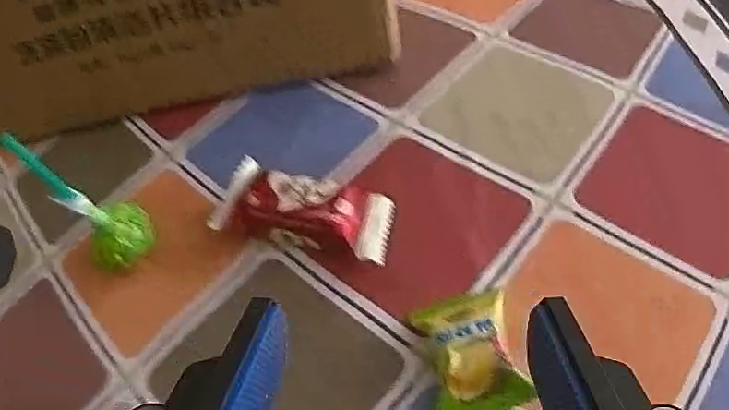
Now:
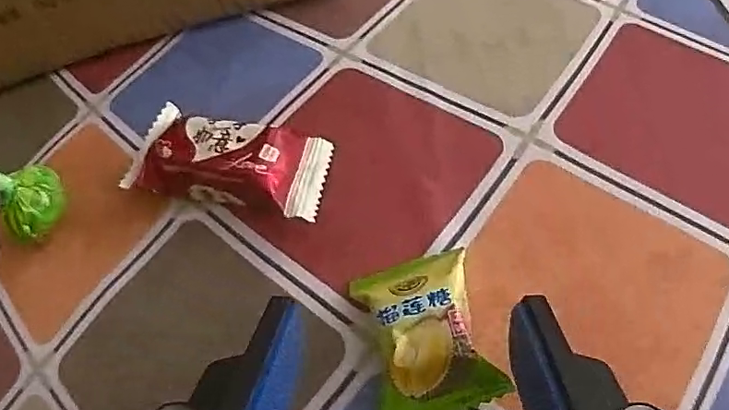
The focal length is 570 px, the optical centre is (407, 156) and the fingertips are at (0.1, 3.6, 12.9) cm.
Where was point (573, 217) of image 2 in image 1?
[588, 266]
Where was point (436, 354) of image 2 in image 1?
[483, 367]
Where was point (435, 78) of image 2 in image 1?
[475, 149]
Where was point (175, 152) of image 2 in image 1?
[262, 202]
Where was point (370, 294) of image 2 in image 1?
[428, 321]
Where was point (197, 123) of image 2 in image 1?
[278, 177]
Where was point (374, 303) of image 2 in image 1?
[431, 329]
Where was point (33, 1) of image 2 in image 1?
[117, 55]
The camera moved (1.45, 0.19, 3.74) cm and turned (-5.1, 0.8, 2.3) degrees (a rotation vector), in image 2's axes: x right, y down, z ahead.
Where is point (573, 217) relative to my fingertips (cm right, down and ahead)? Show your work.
Match in image 1: (588, 266)
Lens distortion: too large to triangulate
Estimated depth ≈ 15.0 cm
Right of the camera ≈ 4.5 cm
Down from the camera ≈ 1.7 cm
From the fingertips = (right, down, depth) − fingertips = (4.5, 1.7, 15.0) − (0.1, 3.6, 12.9) = (4.4, -1.9, 2.1) cm
If I closed now, would that point be between the fingertips? no
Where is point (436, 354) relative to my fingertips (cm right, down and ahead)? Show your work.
Match in image 1: (483, 367)
Lens distortion: too large to triangulate
Estimated depth ≈ 11.5 cm
Right of the camera ≈ 0.6 cm
Down from the camera ≈ 4.2 cm
From the fingertips = (right, down, depth) − fingertips = (0.6, 4.2, 11.5) − (0.1, 3.6, 12.9) = (0.5, 0.6, -1.4) cm
If I closed now, would that point be between the fingertips? yes
